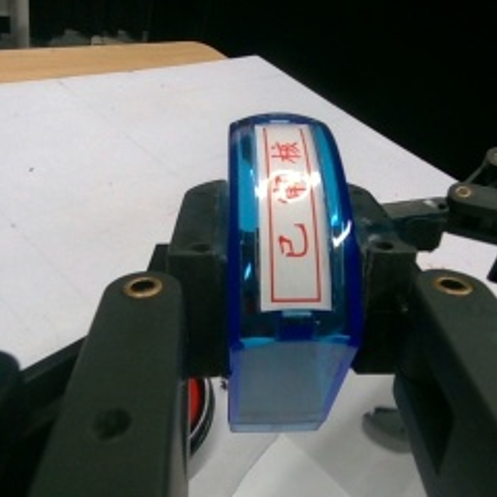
Is the translucent blue plastic stamp seen at (295, 259) more than 13 mm wide, edge to edge?
yes
How long would the translucent blue plastic stamp seen at (295, 259) be if I held it up to a ruler? Report lengths in mm.
77
What's the z-distance of the translucent blue plastic stamp seen at (295, 259) from the camera? Report lengths in mm.
86
